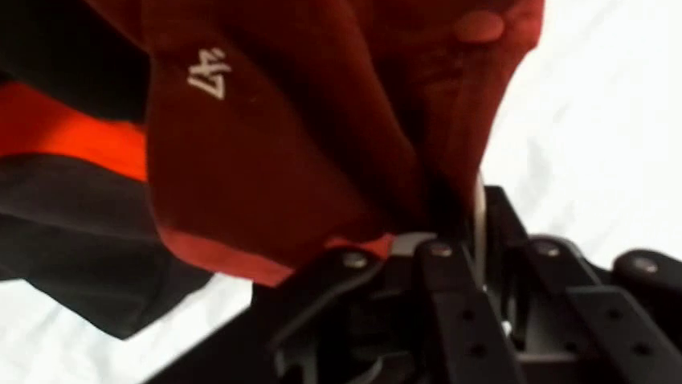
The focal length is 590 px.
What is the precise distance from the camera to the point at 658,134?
408 mm

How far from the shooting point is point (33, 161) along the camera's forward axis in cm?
21.9

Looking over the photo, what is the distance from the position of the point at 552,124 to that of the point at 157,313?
27.1cm

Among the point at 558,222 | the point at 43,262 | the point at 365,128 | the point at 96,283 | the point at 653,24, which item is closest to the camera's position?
the point at 365,128

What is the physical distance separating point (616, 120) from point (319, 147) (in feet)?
1.016

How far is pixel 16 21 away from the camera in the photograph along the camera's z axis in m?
0.175

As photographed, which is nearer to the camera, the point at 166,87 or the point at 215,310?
the point at 166,87

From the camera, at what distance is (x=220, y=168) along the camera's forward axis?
0.152 metres

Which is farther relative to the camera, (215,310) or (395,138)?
(215,310)

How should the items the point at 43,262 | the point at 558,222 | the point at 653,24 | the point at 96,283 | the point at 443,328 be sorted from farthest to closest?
the point at 558,222 > the point at 653,24 > the point at 96,283 > the point at 43,262 > the point at 443,328

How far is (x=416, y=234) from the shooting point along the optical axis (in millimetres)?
150

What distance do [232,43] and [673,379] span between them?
11.6 cm

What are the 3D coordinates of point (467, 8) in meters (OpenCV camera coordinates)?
(0.033, -0.049, 0.153)

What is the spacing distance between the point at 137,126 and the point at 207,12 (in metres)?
0.088

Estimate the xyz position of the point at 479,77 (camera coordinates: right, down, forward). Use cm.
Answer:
(3.6, -3.0, 15.0)

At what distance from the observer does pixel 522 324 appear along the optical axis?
131mm

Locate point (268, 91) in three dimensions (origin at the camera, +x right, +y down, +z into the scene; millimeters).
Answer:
(-18, -26, 150)

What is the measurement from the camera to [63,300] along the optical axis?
30.9cm

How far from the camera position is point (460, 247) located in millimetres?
130

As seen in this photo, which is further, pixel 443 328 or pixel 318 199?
pixel 318 199

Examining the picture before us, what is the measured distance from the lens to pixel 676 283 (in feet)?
0.372

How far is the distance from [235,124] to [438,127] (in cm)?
5.2

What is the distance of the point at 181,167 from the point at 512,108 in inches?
10.43
